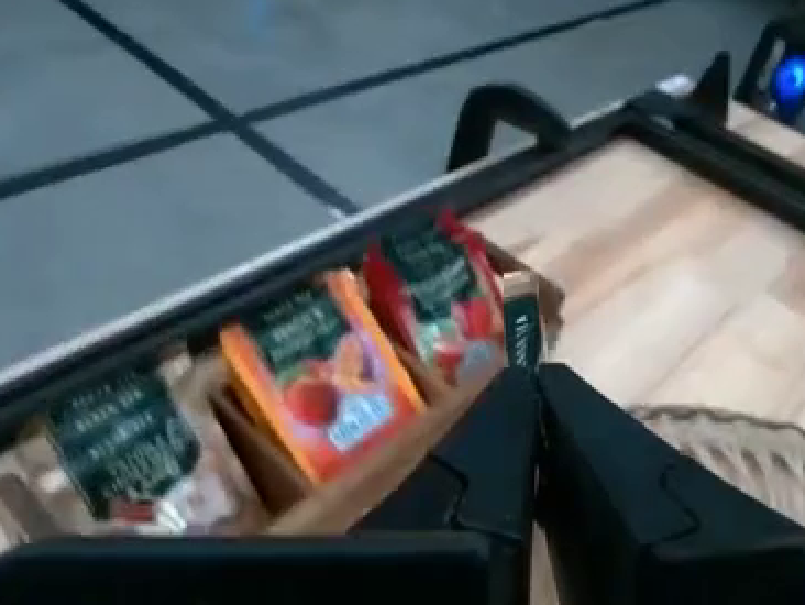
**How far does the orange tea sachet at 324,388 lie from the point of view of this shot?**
0.293 metres

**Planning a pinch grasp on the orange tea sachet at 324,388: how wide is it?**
0.068 metres

